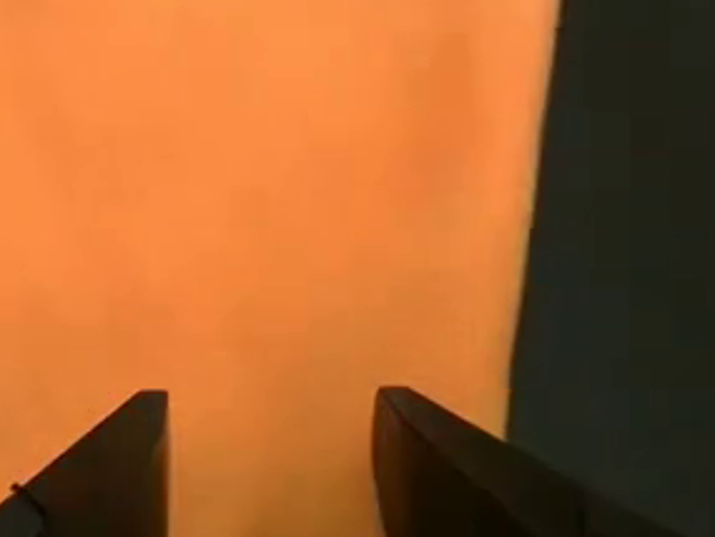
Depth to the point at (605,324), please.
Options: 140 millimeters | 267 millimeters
140 millimeters
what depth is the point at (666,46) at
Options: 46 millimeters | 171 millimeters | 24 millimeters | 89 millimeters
171 millimeters
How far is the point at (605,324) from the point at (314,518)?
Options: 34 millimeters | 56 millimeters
56 millimeters
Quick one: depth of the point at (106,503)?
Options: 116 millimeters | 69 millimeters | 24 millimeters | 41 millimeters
69 millimeters
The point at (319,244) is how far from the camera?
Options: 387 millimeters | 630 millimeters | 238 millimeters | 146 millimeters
146 millimeters
